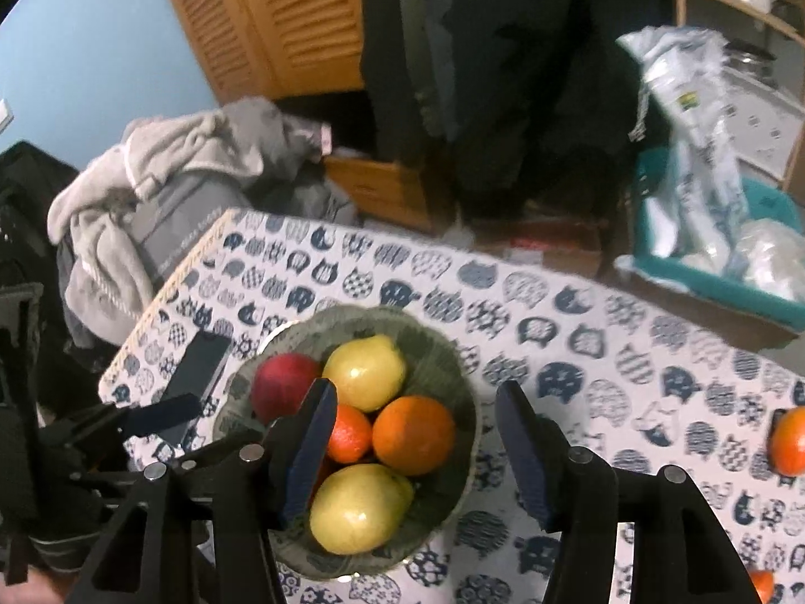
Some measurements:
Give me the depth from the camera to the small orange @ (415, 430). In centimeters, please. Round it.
23 centimeters.
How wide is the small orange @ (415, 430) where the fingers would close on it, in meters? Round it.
0.06 meters.
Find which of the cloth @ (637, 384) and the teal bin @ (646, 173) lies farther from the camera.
The teal bin.
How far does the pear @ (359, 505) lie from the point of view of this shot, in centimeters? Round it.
19 centimeters.
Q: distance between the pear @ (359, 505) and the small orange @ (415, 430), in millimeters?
67 millimeters.
